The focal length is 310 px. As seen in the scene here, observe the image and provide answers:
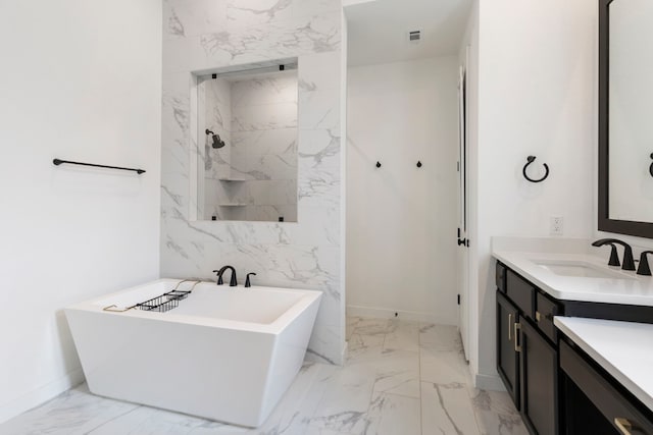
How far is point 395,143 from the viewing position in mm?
3266

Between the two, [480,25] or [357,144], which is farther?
[357,144]

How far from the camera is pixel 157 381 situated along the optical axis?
5.89ft

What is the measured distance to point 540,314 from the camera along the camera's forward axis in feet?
4.34

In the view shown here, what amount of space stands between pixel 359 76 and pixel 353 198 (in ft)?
4.31

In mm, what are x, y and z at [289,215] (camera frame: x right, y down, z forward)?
(-315, -17, 2611)

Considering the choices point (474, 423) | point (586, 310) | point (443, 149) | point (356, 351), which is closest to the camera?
point (586, 310)

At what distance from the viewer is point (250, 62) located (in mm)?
2584

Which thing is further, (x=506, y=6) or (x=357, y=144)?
(x=357, y=144)

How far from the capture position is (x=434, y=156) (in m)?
3.16

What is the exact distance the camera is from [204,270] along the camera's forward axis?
8.86ft

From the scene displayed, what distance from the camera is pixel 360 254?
3.41m

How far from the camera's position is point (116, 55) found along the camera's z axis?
93.7 inches

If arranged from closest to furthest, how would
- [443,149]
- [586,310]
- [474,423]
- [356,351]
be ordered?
[586,310] → [474,423] → [356,351] → [443,149]

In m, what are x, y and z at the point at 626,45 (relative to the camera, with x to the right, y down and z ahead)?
(1.53, -0.88, 1.58)

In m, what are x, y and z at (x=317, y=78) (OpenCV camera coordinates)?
(-0.07, -1.07, 2.39)

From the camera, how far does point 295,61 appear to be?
2.52 meters

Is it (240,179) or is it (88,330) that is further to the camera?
(240,179)

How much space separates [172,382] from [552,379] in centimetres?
187

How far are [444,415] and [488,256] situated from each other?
99 cm

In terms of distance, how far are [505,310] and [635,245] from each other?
2.24ft

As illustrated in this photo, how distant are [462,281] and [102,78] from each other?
10.9 feet

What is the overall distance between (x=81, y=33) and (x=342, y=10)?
184 cm
